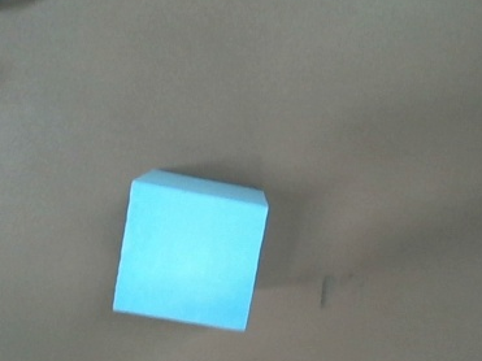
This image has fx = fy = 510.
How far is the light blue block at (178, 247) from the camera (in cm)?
22.3
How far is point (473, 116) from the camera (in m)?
0.27
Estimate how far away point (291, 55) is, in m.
0.26
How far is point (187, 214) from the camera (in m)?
0.22
